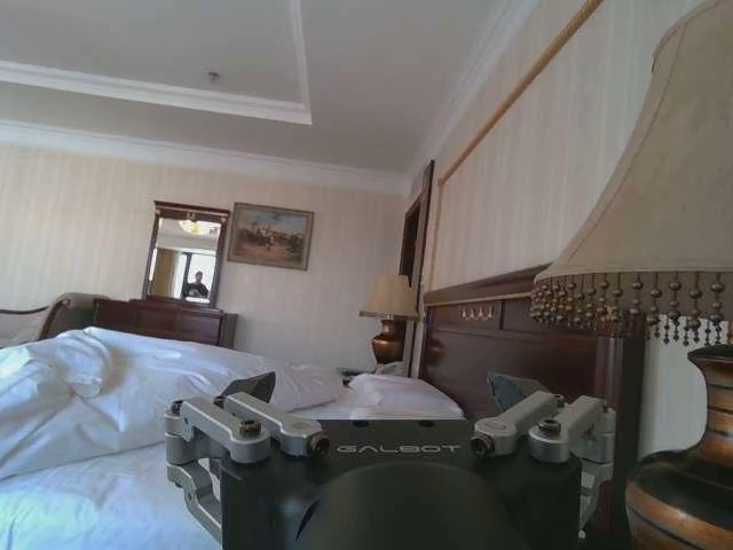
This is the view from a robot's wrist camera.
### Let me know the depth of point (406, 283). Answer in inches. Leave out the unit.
129.1

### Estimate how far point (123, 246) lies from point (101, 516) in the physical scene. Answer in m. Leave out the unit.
4.153

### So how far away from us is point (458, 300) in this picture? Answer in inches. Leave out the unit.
83.7

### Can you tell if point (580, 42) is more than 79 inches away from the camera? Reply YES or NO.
NO

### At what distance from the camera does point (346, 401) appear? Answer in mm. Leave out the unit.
2131

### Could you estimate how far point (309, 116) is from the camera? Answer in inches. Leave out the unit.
141.0

